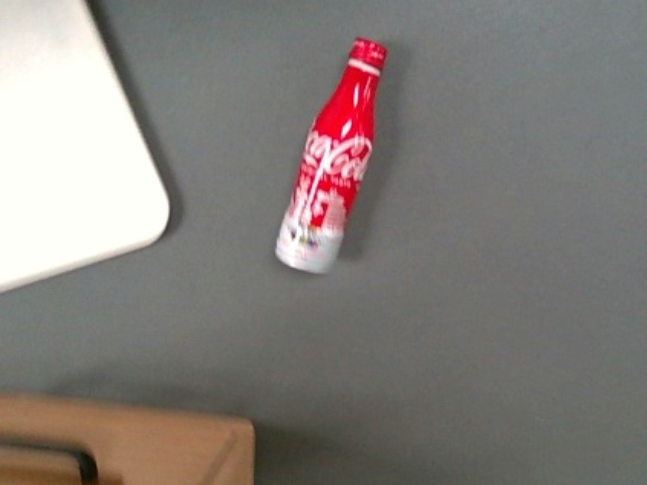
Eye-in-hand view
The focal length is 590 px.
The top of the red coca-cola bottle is 5.1 centimeters above the work surface.
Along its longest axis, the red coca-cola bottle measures 18.5 centimeters.
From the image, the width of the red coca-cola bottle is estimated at 5.0 centimeters.
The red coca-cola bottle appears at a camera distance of 45.6 centimeters.
